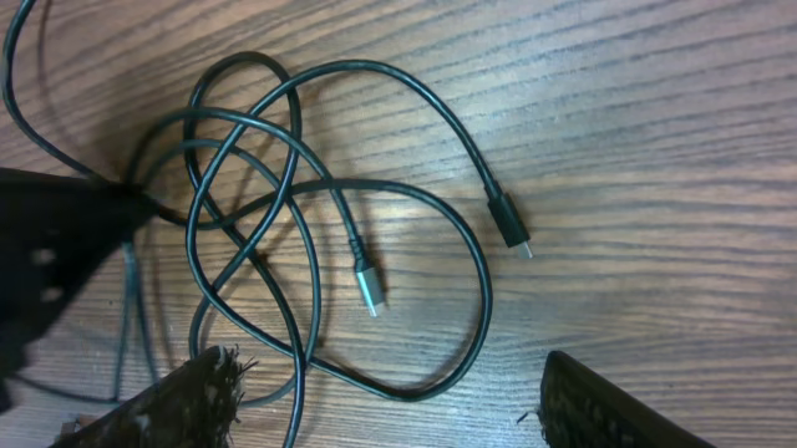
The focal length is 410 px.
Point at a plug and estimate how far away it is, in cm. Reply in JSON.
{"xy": [507, 218], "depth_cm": 17.8}
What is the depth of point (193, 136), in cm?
21.9
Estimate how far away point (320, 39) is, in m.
0.195
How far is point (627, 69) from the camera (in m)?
0.164
